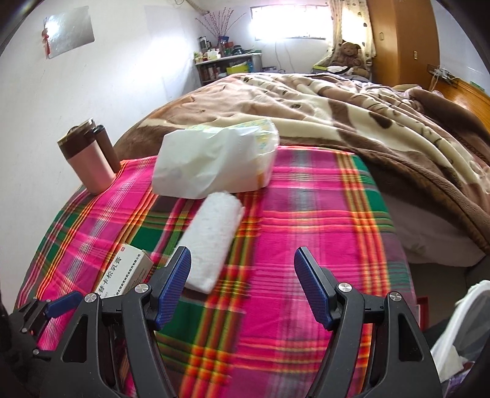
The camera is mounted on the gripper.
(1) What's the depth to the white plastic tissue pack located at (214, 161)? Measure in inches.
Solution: Close to 7.8 in.
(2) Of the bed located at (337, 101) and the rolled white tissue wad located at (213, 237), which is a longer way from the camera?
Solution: The bed is further.
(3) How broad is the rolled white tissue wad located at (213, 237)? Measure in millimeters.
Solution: It measures about 45 mm.
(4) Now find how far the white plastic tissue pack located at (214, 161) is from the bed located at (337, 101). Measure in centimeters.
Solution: Roughly 56.4 cm in a straight line.
